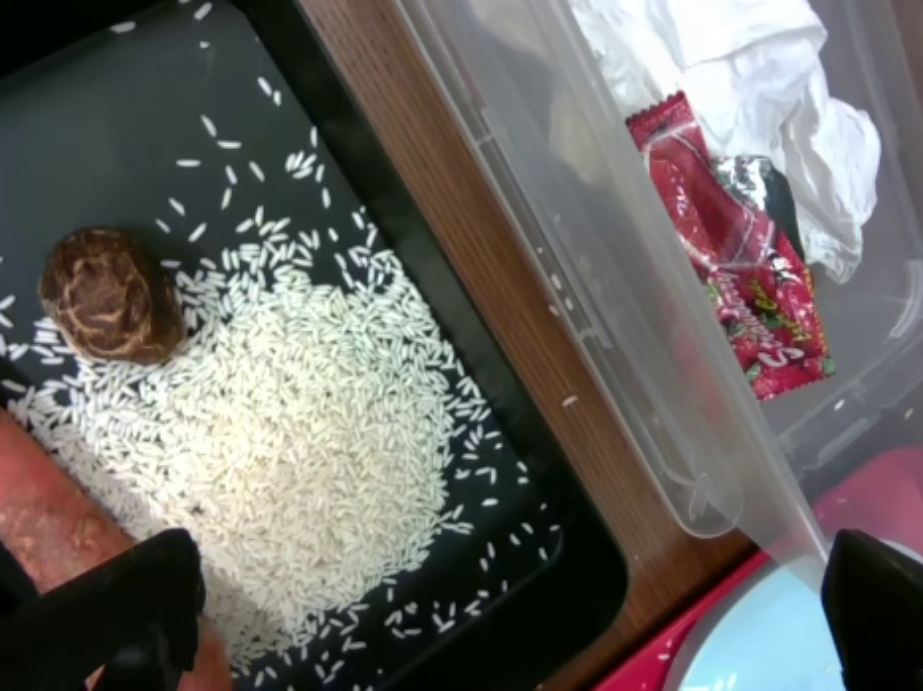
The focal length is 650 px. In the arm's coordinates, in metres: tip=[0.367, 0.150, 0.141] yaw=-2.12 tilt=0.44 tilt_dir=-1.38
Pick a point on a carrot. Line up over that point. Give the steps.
Carrot: pixel (2, 513)
Going straight down, the gripper lands at: (380, 364)
Offset right in the picture ≈ -0.115 m
Offset up in the picture ≈ -0.036 m
Picture right, in the arm's axes = (cos(yaw), sin(yaw)) = (cos(-2.12), sin(-2.12)) = (-0.522, -0.853)
Picture up, in the arm's axes = (-sin(yaw), cos(yaw)) = (0.853, -0.522)
Move = offset right · picture right + offset up · picture up = -0.115 · (-0.522, -0.853) + (-0.036) · (0.853, -0.522) = (0.029, 0.117) m
Target = tip + move = (0.367, 0.150) + (0.029, 0.117) = (0.396, 0.267) m
Length of the move = √(0.029² + 0.117²) = 0.121 m
Lined up already (within 0.02 m)? 0.121 ≥ 0.02, so no
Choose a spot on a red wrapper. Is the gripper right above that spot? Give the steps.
Red wrapper: pixel (745, 276)
Going straight down, the gripper lands at: (380, 364)
Offset right in the picture ≈ 0.130 m
Offset up in the picture ≈ 0.033 m
Picture right, in the arm's axes = (cos(yaw), sin(yaw)) = (cos(-2.12), sin(-2.12)) = (-0.522, -0.853)
Picture up, in the arm's axes = (-sin(yaw), cos(yaw)) = (0.853, -0.522)
Move = offset right · picture right + offset up · picture up = 0.130 · (-0.522, -0.853) + 0.033 · (0.853, -0.522) = (-0.040, -0.128) m
Target = tip + move = (0.367, 0.150) + (-0.040, -0.128) = (0.327, 0.022) m
Length of the move = √((-0.040)² + (-0.128)²) = 0.134 m
Lined up (within 0.02 m)? 0.134 ≥ 0.02, so no
